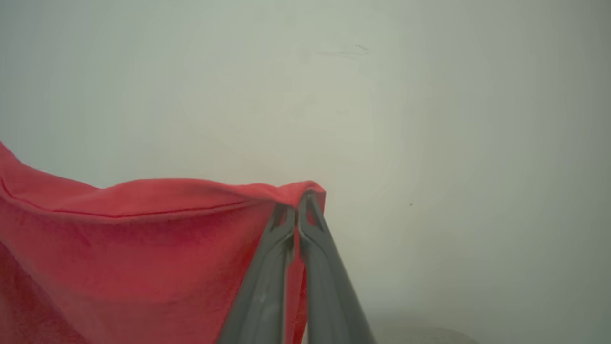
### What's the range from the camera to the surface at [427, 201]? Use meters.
Roughly 0.495 m.

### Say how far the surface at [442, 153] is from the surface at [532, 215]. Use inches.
My estimate is 9.4 in.

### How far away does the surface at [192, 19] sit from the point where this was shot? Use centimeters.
47.5 cm from the camera.

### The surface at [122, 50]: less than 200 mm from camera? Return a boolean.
False

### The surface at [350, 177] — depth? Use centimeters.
Around 50.1 cm.

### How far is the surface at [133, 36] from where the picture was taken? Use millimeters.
I'd estimate 490 mm.

